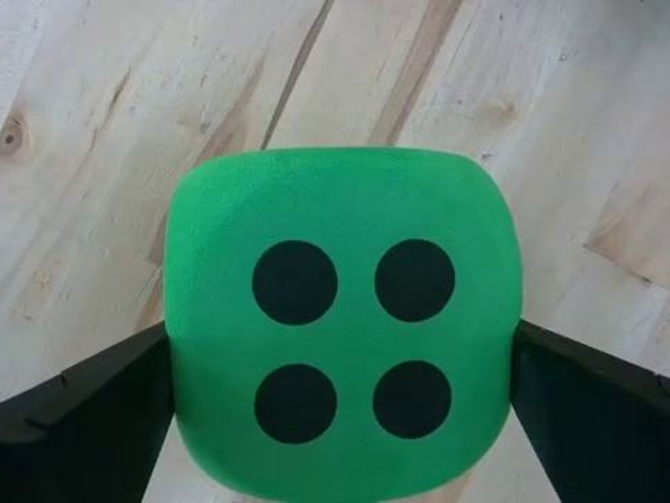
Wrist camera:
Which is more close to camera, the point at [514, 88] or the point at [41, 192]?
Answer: The point at [41, 192].
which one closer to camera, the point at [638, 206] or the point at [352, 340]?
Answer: Closer: the point at [352, 340]
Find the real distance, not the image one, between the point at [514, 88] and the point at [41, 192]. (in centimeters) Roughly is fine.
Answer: 18cm or so.
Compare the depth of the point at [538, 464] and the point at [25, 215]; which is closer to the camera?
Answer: The point at [25, 215].
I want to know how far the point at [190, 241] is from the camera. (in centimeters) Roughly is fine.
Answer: Its depth is about 9cm.
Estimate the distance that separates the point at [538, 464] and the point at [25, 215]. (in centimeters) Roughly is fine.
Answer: The distance is about 22cm.
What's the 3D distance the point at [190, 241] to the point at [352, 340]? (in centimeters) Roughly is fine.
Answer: I get 4cm.
